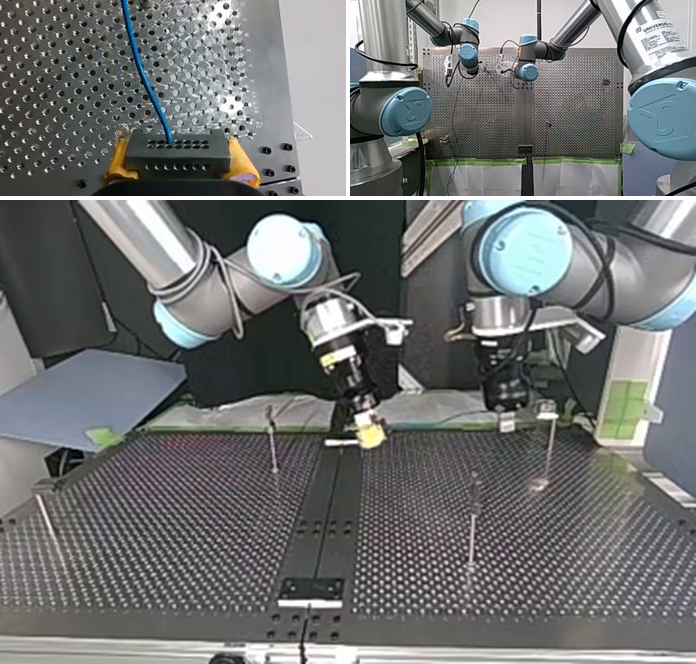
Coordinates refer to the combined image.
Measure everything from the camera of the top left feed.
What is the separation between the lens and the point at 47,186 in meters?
0.354

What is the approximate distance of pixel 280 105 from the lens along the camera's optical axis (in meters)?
0.390

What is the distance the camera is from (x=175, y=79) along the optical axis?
37.3 centimetres

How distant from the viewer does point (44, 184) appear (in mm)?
353

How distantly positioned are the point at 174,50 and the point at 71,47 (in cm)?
12.6

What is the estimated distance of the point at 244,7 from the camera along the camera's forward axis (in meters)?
0.383

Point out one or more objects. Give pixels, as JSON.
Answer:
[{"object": "thin blue cable", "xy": [146, 82]}]

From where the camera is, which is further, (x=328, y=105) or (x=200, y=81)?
(x=328, y=105)

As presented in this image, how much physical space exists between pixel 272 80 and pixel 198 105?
104 mm

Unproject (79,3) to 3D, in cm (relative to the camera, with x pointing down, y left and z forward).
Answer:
(-11.4, 11.3, 35.8)

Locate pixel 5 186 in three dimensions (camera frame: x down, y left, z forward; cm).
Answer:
(10.7, 20.2, 34.8)

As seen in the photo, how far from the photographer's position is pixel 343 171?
0.433 metres

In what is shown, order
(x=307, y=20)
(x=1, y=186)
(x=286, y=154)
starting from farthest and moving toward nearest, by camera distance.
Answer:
(x=307, y=20) > (x=286, y=154) > (x=1, y=186)

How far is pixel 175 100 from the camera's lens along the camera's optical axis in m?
0.372

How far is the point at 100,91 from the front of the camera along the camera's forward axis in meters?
0.361

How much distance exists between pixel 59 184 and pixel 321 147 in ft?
1.195

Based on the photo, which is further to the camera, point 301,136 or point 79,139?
point 301,136

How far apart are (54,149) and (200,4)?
10.09 inches
